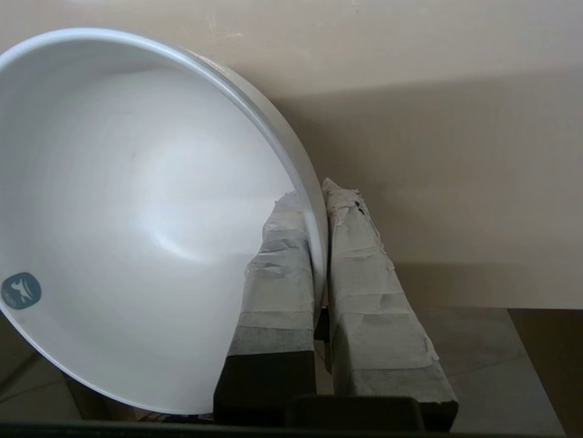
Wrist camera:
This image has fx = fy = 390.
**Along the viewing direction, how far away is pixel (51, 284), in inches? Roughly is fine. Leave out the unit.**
6

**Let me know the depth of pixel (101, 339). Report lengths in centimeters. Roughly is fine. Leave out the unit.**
15

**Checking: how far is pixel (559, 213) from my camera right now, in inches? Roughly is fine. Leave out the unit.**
6

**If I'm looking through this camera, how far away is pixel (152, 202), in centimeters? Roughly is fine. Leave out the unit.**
16

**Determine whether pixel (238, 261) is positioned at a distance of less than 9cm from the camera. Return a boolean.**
False

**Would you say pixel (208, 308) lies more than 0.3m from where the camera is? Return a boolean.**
False

